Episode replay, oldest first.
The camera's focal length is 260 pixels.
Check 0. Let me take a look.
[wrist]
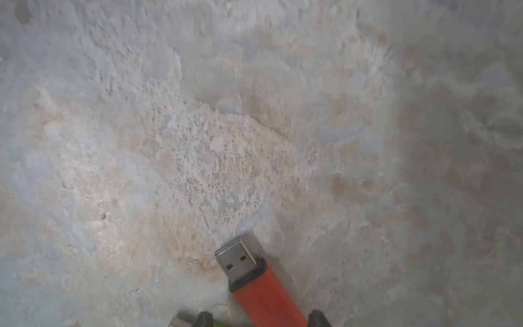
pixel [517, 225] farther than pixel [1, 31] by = 2.9 cm
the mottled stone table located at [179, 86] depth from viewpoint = 9.4 cm
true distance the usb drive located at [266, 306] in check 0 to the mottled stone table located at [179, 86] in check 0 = 8.4 cm
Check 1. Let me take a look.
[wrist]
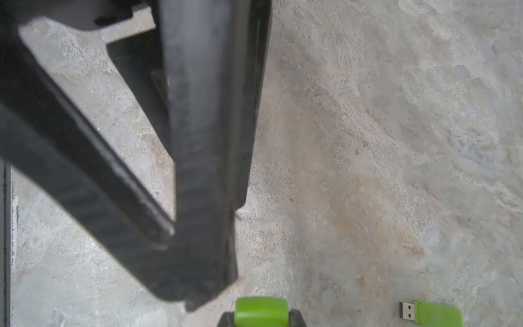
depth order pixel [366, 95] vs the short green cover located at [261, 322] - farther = pixel [366, 95]
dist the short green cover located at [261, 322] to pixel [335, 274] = 16.0 cm
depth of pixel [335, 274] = 22.2 cm
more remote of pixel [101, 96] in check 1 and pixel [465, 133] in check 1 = pixel [465, 133] in check 1
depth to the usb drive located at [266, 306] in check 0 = 10.3 cm
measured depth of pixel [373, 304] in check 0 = 11.8 cm
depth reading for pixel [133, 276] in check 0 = 10.6 cm
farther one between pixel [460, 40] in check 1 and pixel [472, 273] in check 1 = pixel [460, 40] in check 1
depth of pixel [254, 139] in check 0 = 9.9 cm
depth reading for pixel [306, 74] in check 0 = 9.6 cm
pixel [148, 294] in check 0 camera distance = 10.8 cm
